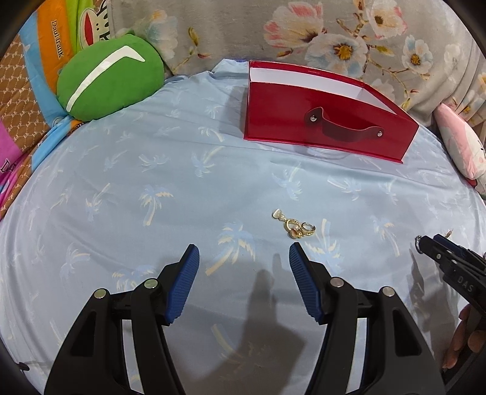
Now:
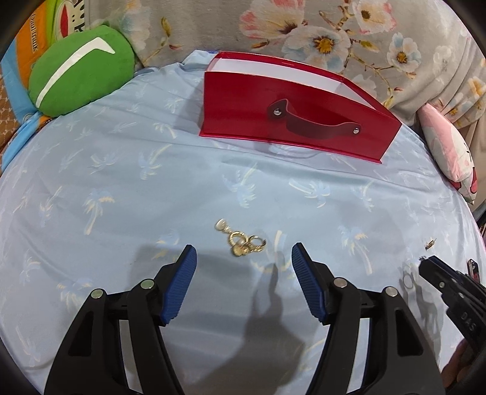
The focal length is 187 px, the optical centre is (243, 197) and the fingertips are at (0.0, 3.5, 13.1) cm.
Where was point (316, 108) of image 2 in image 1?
[346, 115]
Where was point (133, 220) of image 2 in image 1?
[195, 212]
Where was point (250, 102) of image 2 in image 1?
[289, 109]
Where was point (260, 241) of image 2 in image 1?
[310, 227]
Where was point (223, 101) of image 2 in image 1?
[265, 109]
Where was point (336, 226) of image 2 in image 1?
[369, 216]
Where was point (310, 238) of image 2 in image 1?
[348, 225]
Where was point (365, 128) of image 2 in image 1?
[387, 132]
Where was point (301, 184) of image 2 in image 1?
[338, 181]
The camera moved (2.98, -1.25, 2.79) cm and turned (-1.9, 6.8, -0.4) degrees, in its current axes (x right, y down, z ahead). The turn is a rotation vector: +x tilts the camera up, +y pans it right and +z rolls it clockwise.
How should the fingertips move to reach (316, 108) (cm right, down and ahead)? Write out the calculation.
Match in image 1: (346, 115)
Lens distortion: too large to triangulate
Estimated depth ≈ 21.3 cm
Right of the camera ≈ 9.6 cm
Down from the camera ≈ -11.7 cm
From the fingertips = (right, down, depth) - fingertips = (9.6, -11.7, 21.3) - (0.0, 3.5, 13.1) = (9.6, -15.2, 8.2) cm
Between the fingers? no
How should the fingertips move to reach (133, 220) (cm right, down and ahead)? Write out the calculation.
Match in image 1: (195, 212)
Lens distortion: too large to triangulate
Estimated depth ≈ 14.5 cm
Right of the camera ≈ -9.8 cm
Down from the camera ≈ 2.0 cm
From the fingertips = (right, down, depth) - fingertips = (-9.8, 2.0, 14.5) - (0.0, 3.5, 13.1) = (-9.8, -1.5, 1.4) cm
Between the fingers? no
